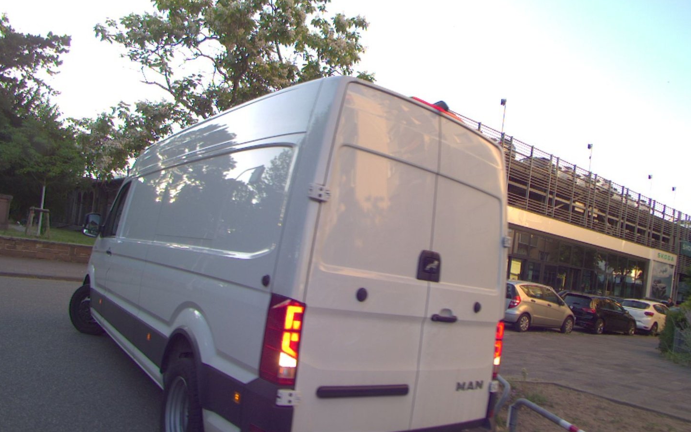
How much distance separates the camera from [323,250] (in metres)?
2.52

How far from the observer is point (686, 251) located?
4425 cm

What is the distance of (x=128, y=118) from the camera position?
52.6 feet

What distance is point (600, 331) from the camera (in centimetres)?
1720

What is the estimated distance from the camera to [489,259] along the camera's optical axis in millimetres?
3310

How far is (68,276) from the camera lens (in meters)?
13.2

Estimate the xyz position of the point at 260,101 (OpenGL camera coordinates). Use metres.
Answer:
(-0.58, 0.75, -3.38)

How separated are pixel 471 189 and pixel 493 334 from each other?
101cm

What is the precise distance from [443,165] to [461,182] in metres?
0.22

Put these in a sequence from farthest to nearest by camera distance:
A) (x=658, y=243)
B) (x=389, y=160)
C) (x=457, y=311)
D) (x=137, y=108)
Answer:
(x=658, y=243)
(x=137, y=108)
(x=457, y=311)
(x=389, y=160)

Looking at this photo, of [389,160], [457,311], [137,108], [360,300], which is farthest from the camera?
[137,108]

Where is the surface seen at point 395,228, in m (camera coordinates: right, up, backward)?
(0.30, -0.07, -2.77)

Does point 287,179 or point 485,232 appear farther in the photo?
point 485,232

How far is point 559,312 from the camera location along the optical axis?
15578 millimetres

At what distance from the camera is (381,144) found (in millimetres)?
2741

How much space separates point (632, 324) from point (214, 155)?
2019 cm

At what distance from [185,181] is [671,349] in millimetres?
12955

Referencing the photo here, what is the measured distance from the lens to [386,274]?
2699mm

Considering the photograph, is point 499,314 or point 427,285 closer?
point 427,285

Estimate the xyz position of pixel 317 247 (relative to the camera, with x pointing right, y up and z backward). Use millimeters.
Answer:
(-143, -157, -2505)

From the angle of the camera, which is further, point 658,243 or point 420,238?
point 658,243

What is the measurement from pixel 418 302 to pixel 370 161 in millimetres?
862

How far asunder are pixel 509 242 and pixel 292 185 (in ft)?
5.59
